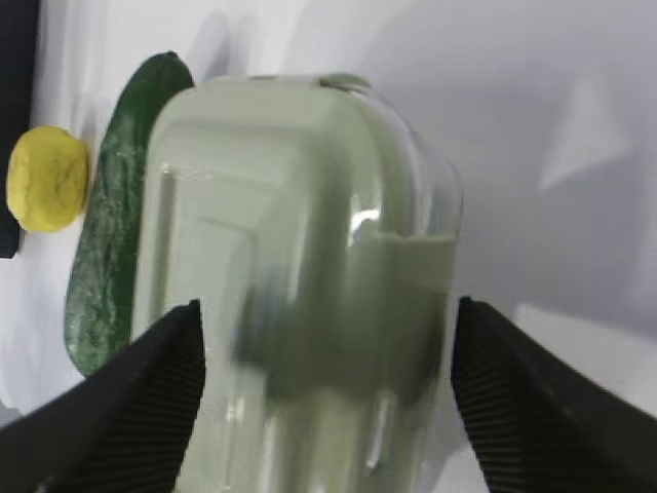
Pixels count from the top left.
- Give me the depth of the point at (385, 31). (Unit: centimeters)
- Around 16.9 cm.
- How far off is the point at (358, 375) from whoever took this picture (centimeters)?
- Roughly 11.1 cm from the viewpoint.
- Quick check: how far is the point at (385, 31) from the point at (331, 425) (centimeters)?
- I get 12.4 cm.
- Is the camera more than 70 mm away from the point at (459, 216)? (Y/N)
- Y.
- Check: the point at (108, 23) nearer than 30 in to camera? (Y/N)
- Y.
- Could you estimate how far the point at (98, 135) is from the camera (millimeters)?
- I'd say 332 mm.
